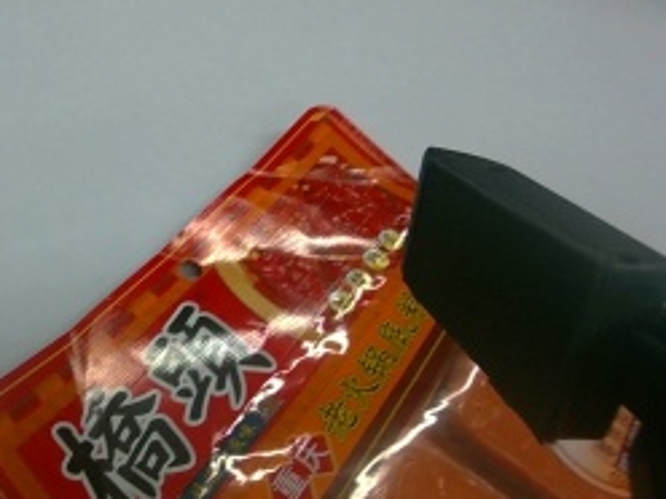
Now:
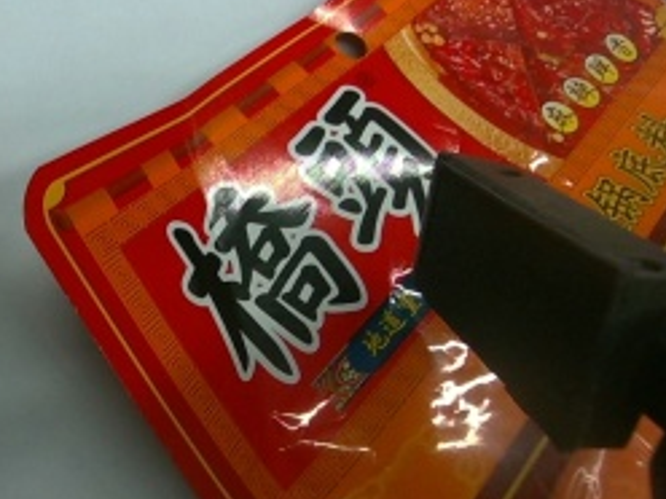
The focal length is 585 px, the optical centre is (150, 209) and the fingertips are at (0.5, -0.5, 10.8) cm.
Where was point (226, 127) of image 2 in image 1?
[98, 348]
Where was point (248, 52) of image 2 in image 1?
[115, 288]
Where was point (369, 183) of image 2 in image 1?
[198, 374]
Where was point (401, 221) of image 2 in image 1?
[221, 399]
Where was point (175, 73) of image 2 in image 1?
[61, 313]
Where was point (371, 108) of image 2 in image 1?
[203, 317]
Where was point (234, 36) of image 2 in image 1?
[107, 275]
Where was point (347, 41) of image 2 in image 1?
[188, 267]
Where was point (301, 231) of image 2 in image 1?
[149, 416]
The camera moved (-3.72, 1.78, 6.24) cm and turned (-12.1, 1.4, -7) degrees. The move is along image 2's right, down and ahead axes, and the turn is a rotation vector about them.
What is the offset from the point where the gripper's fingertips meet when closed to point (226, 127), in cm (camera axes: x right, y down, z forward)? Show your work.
In image 1: (98, 348)
Lens distortion: small
With the camera's turn undone = (98, 348) rotated by (12.1, -1.4, 7) degrees = (76, 214)
Parallax in x = 76 − 226 = -150 px
Pixels from centre = 76 − 150 = -74 px
Depth = (focal length × move right − pixels from centre × move ahead) / parallax = (585 × (-3.72) − (-74) × 6.24) / (-150) = (-2176.2 − (-461.76)) / (-150) = -1714.44 / (-150) = 11.4 cm
Right of the camera = (x − centre x) × depth / focal length = (226 − 150) × 11.4 / 585 = 1.5 cm
Down from the camera = (y − centre y) × depth / focal length = (127 − 209) × 11.4 / 585 = -1.6 cm
From the fingertips = (right, down, depth) − fingertips = (1.5, -1.6, 11.4) − (0.5, -0.5, 10.8) = (1.0, -1.1, 0.6) cm
Between the fingers? maybe
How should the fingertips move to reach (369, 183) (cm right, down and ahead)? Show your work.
In image 1: (198, 374)
Lens distortion: small
With the camera's turn undone = (198, 374) rotated by (12.1, -1.4, 7) degrees = (170, 250)
Parallax in x = 170 − 369 = -199 px
Pixels from centre = 170 − 150 = 20 px
Depth = (focal length × move right − pixels from centre × move ahead) / parallax = (585 × (-3.72) − 20 × 6.24) / (-199) = (-2176.2 − 124.8) / (-199) = -2301 / (-199) = 11.6 cm
Right of the camera = (x − centre x) × depth / focal length = (369 − 150) × 11.6 / 585 = 4.3 cm
Down from the camera = (y − centre y) × depth / focal length = (183 − 209) × 11.6 / 585 = -0.5 cm
From the fingertips = (right, down, depth) − fingertips = (4.3, -0.5, 11.6) − (0.5, -0.5, 10.8) = (3.8, 0.0, 0.8) cm
Between the fingers? maybe
